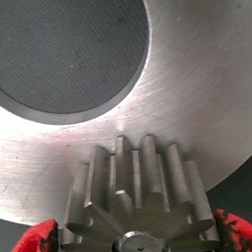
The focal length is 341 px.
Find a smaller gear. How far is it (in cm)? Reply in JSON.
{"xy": [138, 214], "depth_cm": 8.3}
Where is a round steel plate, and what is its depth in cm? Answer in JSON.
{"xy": [243, 61], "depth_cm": 9.1}
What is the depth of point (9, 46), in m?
0.10
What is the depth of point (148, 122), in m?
0.10
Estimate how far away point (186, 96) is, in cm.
9.6
